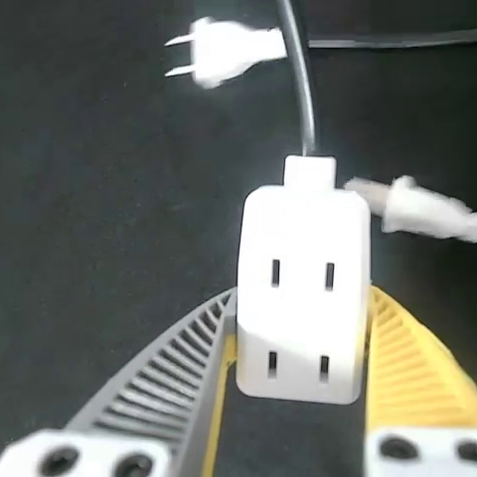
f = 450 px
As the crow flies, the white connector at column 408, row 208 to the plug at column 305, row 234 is 2 inches.
